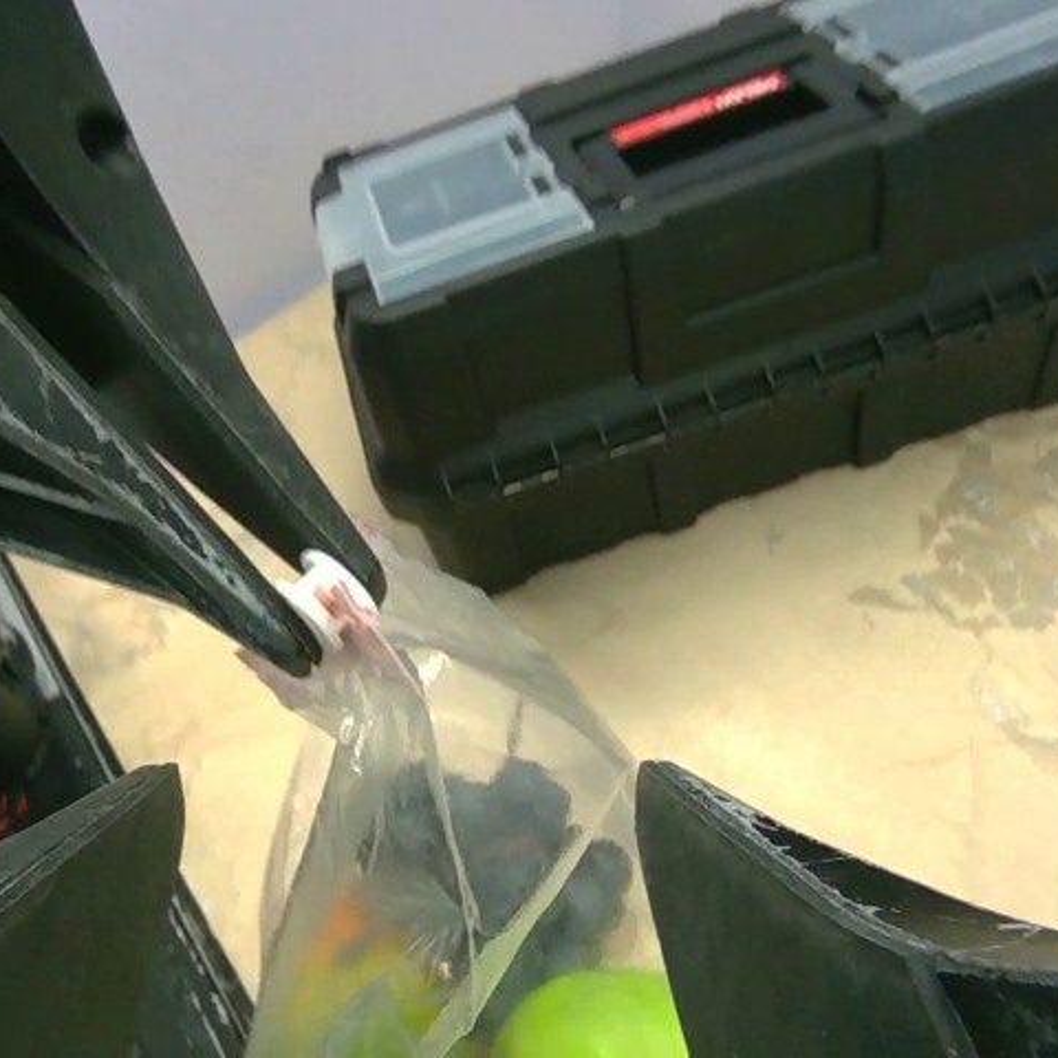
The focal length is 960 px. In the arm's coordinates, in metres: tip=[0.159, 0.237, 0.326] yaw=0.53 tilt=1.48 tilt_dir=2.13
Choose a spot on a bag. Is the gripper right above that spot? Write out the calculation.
Bag: at (459, 772)
Going straight down, the gripper lands at: (400, 776)
Error right in the image ~ 0.009 m
Error up in the image ~ -0.002 m
Image right, in the arm's axes = (cos(yaw), sin(yaw)) = (cos(0.53), sin(0.53)) = (0.863, 0.506)
Image up, in the arm's axes = (-sin(yaw), cos(yaw)) = (-0.506, 0.863)
Move = error right * image right + error up * image up = 0.009 * (0.863, 0.506) + (-0.002) * (-0.506, 0.863) = (0.009, 0.003) m
Goal = tip + move = (0.159, 0.237) + (0.009, 0.003) = (0.168, 0.240) m
Distance to move = sqrt(0.009**2 + 0.003**2) = 0.009 m
Lined up (within 0.02 m)? 0.009 < 0.02, so yes
